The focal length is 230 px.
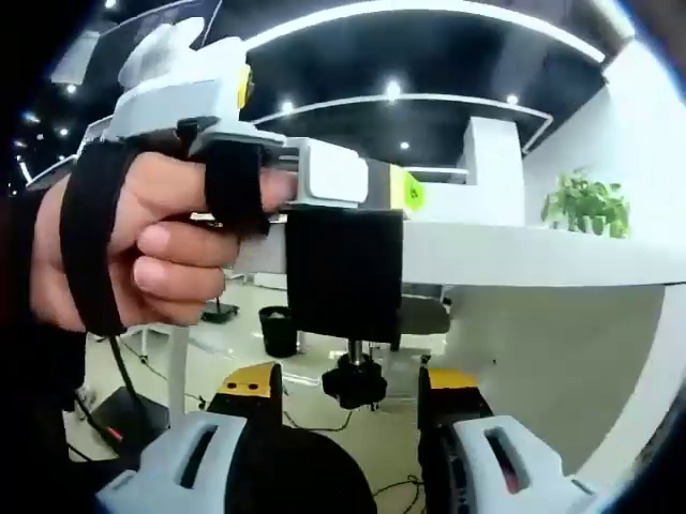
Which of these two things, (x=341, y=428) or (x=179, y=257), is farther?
(x=341, y=428)

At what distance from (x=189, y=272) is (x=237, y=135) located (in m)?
0.055

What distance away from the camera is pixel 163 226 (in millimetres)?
61

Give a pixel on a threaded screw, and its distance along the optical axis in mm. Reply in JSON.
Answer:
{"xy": [355, 350], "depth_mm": 110}

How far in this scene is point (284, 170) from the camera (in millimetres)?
80

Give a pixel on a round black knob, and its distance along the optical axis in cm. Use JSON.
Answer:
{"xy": [355, 382], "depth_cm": 10.4}

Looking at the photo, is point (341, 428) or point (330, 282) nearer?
point (330, 282)

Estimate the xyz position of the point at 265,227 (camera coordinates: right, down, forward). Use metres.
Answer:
(-0.037, -0.013, 0.090)

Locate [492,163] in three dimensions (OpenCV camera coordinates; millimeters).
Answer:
(1935, -1310, 2505)

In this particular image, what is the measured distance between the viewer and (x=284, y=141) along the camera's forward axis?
7.0 centimetres

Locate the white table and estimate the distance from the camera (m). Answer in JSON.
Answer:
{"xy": [515, 255], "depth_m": 0.070}

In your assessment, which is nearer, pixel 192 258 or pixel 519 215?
pixel 192 258

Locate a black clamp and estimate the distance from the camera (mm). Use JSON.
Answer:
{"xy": [345, 273], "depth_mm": 84}

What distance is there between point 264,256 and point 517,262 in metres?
0.107

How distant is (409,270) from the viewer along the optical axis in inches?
3.20

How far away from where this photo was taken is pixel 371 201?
0.332 ft

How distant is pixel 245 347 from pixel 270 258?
1.662 metres

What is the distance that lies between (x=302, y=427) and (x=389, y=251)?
0.989 m

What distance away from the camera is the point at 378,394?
0.106m

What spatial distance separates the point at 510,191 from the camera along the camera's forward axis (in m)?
2.462

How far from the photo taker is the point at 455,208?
84.6cm
